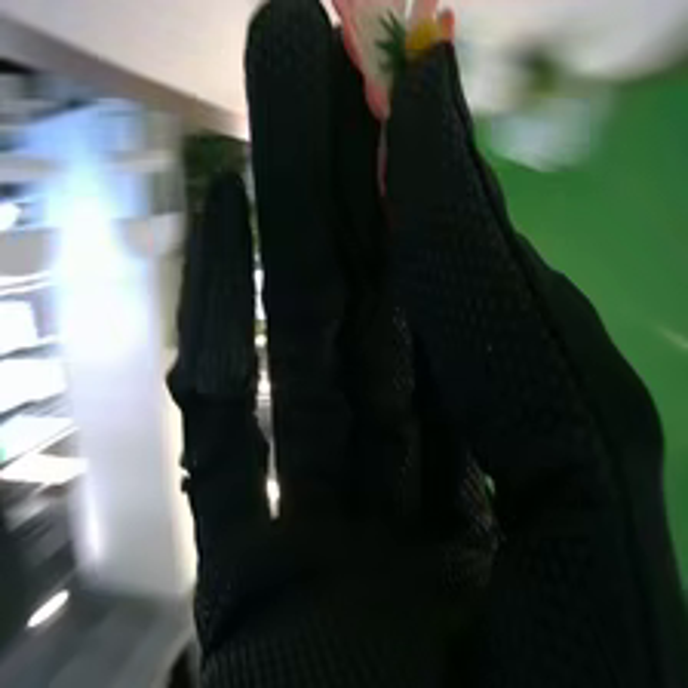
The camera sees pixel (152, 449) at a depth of 2.70 metres.
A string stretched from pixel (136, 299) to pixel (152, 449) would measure 0.67 metres.
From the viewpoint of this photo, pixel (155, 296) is 2.54 metres away.
